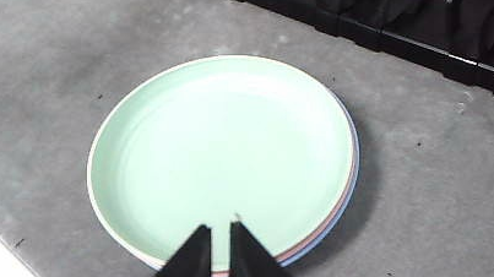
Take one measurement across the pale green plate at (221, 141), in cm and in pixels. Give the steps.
True size ~ 20.5 cm
Opposite edges: (90, 199), (354, 132)
Size in the image = sqrt((354 - 90)**2 + (199 - 132)**2) = 272 px
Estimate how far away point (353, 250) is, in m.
0.381
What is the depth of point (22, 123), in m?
0.551
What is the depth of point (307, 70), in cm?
49.6
